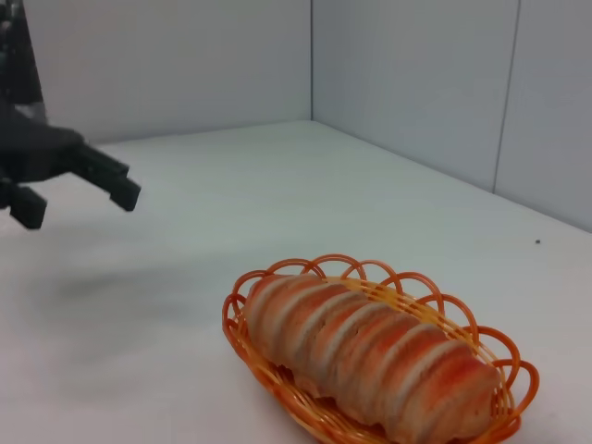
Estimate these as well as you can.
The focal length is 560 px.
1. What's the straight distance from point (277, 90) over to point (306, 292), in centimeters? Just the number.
66.4
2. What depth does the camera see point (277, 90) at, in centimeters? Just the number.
90.6
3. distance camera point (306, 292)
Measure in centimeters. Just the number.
29.3
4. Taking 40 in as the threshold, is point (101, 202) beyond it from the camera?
Nope.
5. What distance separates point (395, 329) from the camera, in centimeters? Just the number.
26.4
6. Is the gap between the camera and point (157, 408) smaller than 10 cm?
Nope.
